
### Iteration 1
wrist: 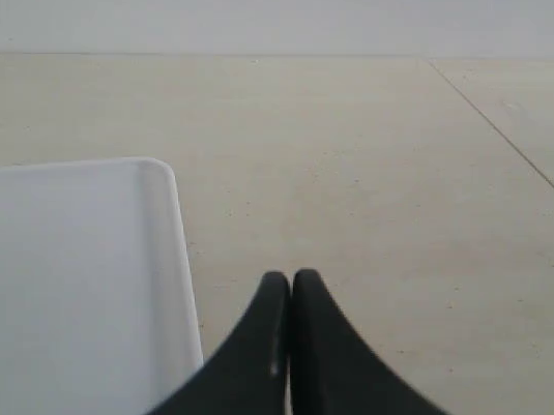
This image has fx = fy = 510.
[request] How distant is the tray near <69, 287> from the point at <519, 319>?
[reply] 0.304 m
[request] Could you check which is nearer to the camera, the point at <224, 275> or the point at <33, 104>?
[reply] the point at <224, 275>
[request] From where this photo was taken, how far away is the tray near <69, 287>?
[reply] 0.347 m
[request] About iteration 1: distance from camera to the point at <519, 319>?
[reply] 0.357 m
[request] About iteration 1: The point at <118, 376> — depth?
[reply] 0.301 m

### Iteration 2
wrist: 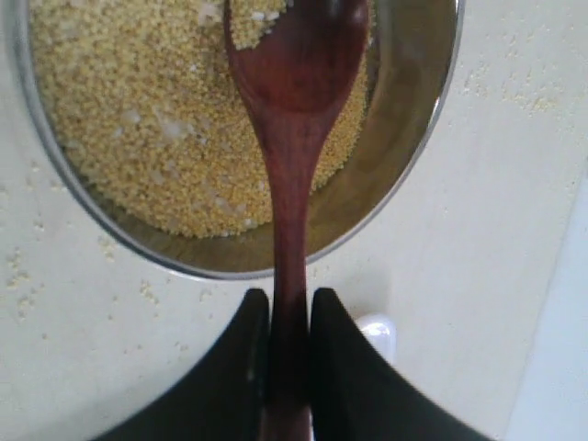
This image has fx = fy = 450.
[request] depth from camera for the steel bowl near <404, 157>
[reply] 0.171 m

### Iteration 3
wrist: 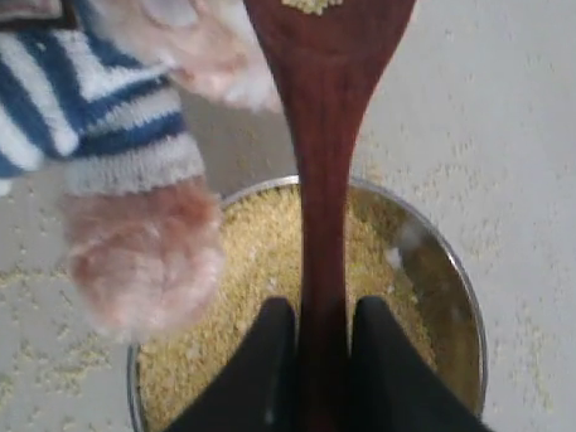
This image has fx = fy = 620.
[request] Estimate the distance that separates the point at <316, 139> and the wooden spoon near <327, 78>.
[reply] 0.011 m
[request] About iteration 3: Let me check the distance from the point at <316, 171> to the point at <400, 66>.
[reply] 0.233 m

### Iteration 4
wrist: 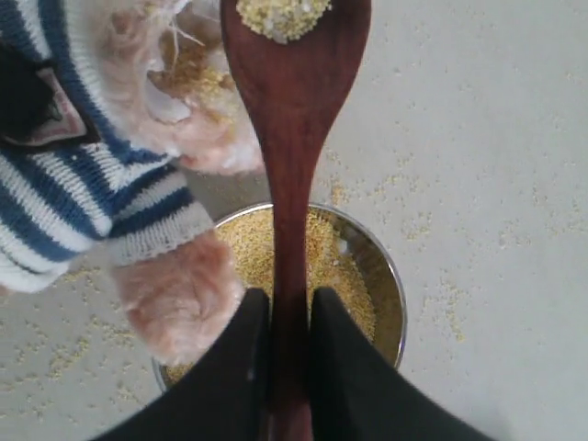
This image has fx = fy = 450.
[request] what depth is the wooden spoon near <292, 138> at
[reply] 0.107 m
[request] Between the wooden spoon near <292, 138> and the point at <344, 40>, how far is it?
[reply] 0.028 m
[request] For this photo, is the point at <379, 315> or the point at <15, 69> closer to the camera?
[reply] the point at <15, 69>
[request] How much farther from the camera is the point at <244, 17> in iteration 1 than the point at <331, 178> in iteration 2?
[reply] 0.455 m
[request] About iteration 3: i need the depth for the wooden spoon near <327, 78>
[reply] 0.107 m
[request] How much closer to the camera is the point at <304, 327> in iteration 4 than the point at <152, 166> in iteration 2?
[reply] 0.026 m
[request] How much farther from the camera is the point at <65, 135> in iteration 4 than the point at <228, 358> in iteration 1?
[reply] 0.075 m
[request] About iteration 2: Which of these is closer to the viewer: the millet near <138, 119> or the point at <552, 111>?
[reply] the millet near <138, 119>
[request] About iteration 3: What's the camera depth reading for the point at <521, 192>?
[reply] 0.331 m
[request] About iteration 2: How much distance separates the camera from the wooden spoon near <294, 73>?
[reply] 0.112 m
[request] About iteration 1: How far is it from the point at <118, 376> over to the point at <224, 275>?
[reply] 0.095 m
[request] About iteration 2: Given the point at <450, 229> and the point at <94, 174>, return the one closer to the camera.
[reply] the point at <94, 174>
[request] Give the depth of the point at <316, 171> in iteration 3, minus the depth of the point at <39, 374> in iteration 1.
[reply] -0.191 m
